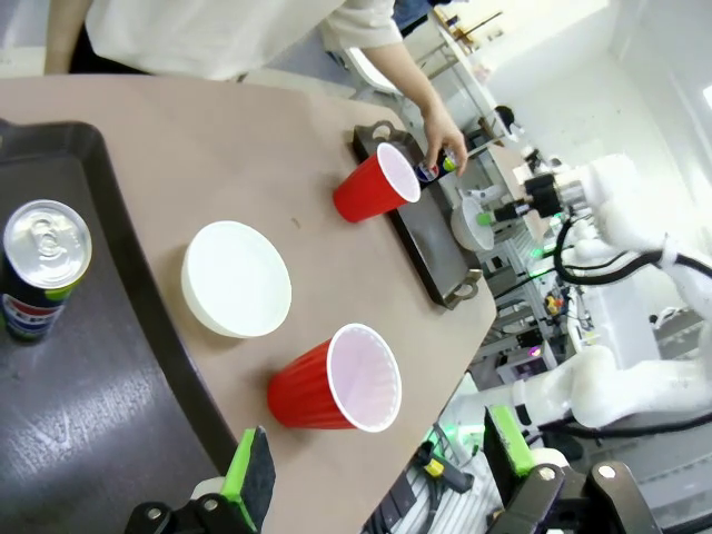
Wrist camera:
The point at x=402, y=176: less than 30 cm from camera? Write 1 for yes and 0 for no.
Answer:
0
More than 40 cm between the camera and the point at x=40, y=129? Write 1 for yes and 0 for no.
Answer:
0
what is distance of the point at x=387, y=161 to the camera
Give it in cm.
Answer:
55.5 cm.
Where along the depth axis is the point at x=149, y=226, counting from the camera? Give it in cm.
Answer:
35.0 cm.
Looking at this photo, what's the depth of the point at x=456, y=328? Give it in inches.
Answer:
29.9 in.
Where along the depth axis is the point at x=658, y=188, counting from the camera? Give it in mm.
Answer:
3315 mm.
